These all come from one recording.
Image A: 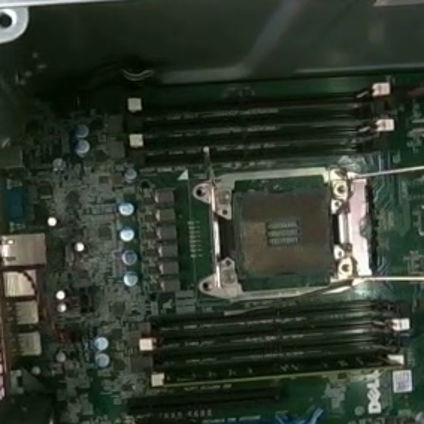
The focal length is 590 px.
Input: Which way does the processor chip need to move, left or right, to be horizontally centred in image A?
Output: Left.
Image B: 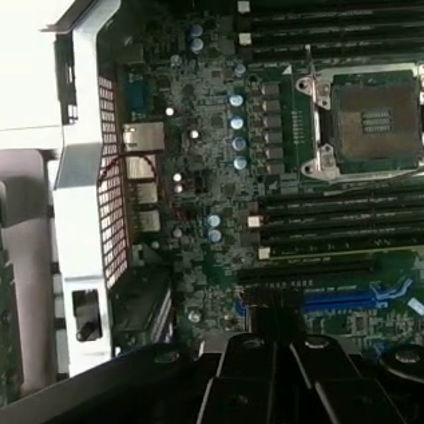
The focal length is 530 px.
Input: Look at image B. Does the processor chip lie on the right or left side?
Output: Right.
